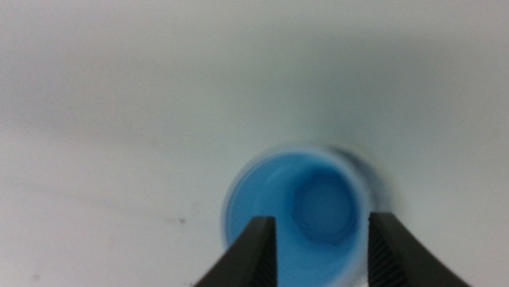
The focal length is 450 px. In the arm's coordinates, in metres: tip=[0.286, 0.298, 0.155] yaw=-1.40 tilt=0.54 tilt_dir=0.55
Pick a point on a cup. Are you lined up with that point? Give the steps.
Cup: pixel (302, 217)
Going straight down, the gripper lands at: (372, 238)
Gap right in the image: about -0.041 m
Gap up in the image: about 0.012 m
Image right, in the arm's axes = (cos(yaw), sin(yaw)) = (cos(-1.40), sin(-1.40)) = (0.170, -0.985)
Image up, in the arm's axes = (-sin(yaw), cos(yaw)) = (0.985, 0.170)
Move = gap right * image right + gap up * image up = -0.041 * (0.170, -0.985) + 0.012 * (0.985, 0.170) = (0.005, 0.042) m
Target = tip + move = (0.286, 0.298) + (0.005, 0.042) = (0.291, 0.340) m
Distance to move = sqrt(0.005^2 + 0.042^2) = 0.042 m
Lined up (within 0.02 m)? 0.042 >= 0.02, so no
